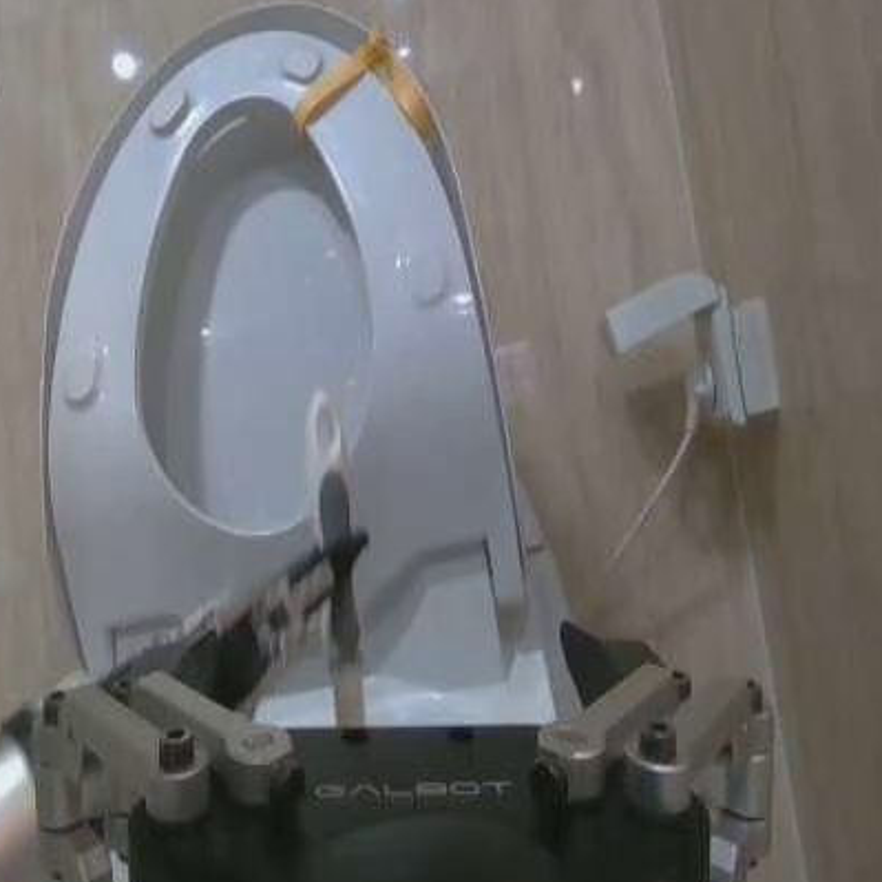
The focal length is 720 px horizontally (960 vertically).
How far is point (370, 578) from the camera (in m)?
0.54
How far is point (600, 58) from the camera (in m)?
0.88
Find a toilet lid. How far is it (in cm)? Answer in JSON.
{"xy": [253, 264], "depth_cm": 67.1}
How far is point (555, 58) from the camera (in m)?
0.89
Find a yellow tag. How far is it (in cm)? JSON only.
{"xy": [374, 56], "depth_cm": 63.4}
